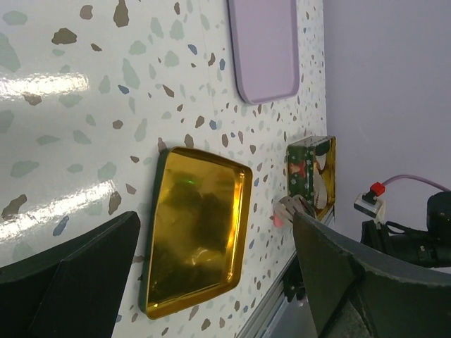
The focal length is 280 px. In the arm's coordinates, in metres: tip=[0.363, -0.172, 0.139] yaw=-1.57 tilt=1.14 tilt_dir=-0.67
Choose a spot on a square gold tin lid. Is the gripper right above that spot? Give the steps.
Square gold tin lid: pixel (201, 202)
Where the gripper would land: (91, 195)
Gap right in the image ≈ 0.138 m
Gap up in the image ≈ -0.023 m
Image right, in the arm's axes = (cos(yaw), sin(yaw)) = (cos(-1.57), sin(-1.57)) = (0.001, -1.000)
Image up, in the arm's axes = (-sin(yaw), cos(yaw)) = (1.000, 0.001)
Move = gap right * image right + gap up * image up = 0.138 * (0.001, -1.000) + (-0.023) * (1.000, 0.001) = (-0.023, -0.138) m
New position = tip + move = (0.363, -0.172) + (-0.023, -0.138) = (0.340, -0.310) m
Length of the move = sqrt((-0.023)^2 + (-0.138)^2) = 0.140 m
Lined up (within 0.02 m)? 0.140 >= 0.02, so no
